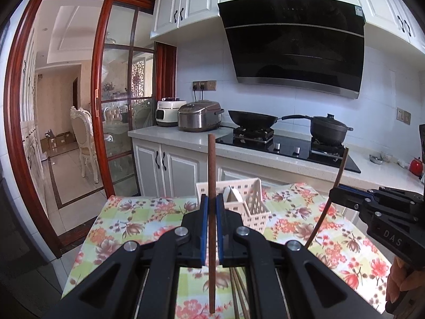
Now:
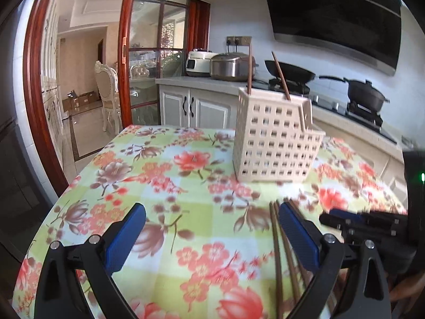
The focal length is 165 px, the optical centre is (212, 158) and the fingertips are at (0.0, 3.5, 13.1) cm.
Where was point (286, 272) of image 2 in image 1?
[241, 314]
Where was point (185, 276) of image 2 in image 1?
out of view
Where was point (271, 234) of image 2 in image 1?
[230, 290]
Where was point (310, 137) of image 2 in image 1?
[257, 218]
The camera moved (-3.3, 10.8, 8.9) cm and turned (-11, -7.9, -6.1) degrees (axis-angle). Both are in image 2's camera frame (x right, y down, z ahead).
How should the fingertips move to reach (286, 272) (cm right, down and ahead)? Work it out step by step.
Same point in image 1: (241, 314)
Lens distortion: too large to triangulate
Depth ~ 14.4 cm
Right of the camera ~ 8.6 cm
Down from the camera ~ 13.2 cm
Offset = (right, down, depth) - fingertips = (8.6, 13.2, 14.4) - (0.0, 3.5, 13.1) = (8.6, 9.7, 1.3) cm
Would the fingertips close on that exact spot? no
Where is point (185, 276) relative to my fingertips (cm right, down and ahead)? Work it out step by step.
Same point in image 1: out of view, so can't triangulate
Depth ~ 14.2 cm
Right of the camera ~ -2.8 cm
Down from the camera ~ 12.6 cm
Offset = (right, down, depth) - fingertips = (-2.8, 12.6, 14.2) - (0.0, 3.5, 13.1) = (-2.8, 9.1, 1.1) cm
Would the fingertips close on that exact spot? no
